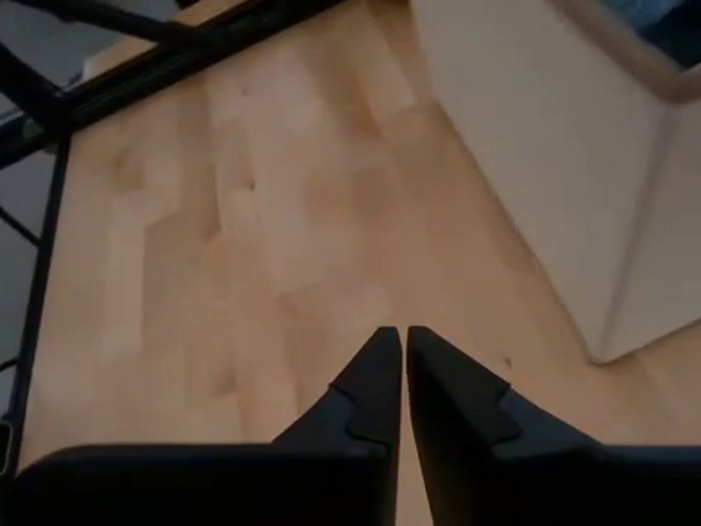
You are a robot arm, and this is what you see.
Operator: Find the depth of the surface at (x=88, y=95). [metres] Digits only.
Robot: 0.66
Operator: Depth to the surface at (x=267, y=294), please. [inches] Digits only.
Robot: 16
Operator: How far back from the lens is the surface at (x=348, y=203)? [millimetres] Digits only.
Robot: 418
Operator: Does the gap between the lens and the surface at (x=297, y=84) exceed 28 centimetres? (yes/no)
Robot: Yes.
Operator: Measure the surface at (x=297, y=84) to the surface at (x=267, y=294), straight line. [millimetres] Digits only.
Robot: 269
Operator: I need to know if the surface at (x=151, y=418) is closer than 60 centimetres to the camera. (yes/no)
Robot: Yes.
